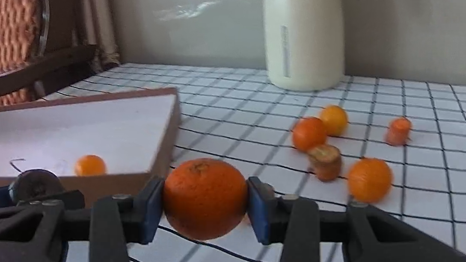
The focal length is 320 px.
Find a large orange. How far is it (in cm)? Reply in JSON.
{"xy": [204, 192], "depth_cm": 12.0}
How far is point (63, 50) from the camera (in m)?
0.75
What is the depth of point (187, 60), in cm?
77.0
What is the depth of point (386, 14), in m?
0.49
